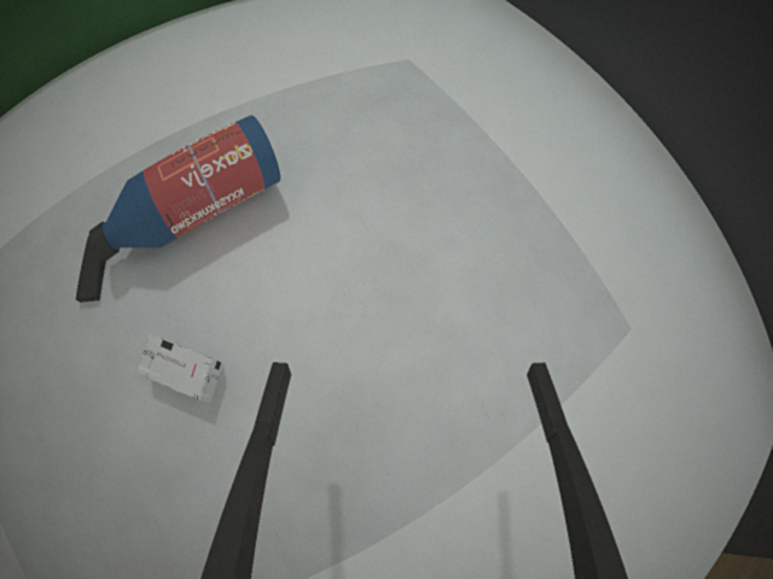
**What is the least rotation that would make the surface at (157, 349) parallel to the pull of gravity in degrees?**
Approx. 90 deg.

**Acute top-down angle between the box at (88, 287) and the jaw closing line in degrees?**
Approx. 81 deg.

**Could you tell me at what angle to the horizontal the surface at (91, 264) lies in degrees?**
Approx. 0 deg.

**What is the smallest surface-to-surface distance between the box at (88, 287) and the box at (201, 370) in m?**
Approx. 0.080 m.

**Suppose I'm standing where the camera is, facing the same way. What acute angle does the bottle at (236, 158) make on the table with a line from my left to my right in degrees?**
Approx. 36 deg.

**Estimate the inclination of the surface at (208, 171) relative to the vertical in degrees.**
Approx. 52 deg.

